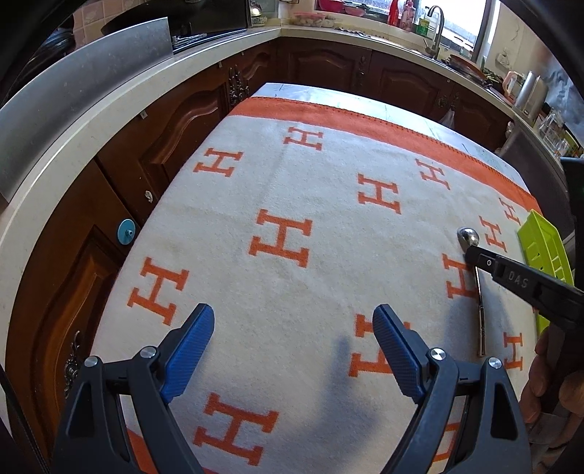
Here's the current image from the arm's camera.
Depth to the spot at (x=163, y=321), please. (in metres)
about 0.139 m
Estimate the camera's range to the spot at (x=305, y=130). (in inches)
about 10.3 in
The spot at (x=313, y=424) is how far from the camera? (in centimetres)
about 11.0 cm
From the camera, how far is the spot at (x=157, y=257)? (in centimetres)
about 16.4 cm
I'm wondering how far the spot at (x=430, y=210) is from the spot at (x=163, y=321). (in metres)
about 0.270 m
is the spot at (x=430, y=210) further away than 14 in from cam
no
